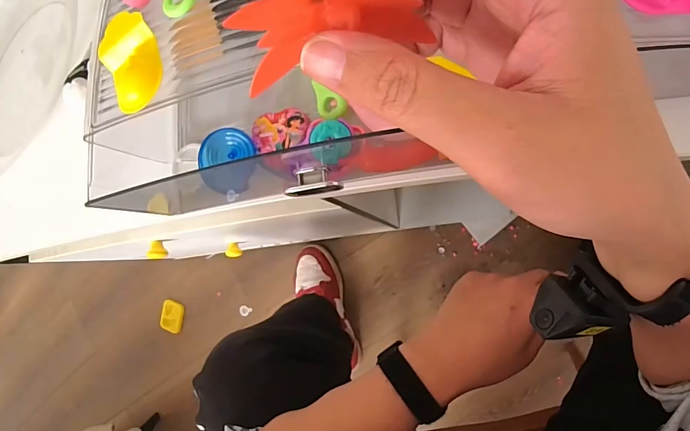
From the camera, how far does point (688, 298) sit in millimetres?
155

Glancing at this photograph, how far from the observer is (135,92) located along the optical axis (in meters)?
0.260

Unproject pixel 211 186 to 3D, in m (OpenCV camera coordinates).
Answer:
(-0.117, -0.027, 0.368)

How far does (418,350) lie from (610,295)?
7.17 inches

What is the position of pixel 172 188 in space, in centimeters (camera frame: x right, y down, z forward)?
(-16.3, -2.7, 38.6)

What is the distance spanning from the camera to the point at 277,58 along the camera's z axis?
13.9 centimetres

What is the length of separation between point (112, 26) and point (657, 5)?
14.37 inches

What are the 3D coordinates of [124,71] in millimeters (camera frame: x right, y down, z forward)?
(-155, -101, 262)

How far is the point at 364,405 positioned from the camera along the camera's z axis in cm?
32.9

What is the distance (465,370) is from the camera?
326 mm

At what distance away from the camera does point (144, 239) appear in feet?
1.906

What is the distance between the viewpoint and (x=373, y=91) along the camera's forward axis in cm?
12.5

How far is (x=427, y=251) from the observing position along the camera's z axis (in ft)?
3.270

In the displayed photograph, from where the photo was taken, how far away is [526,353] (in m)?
0.341
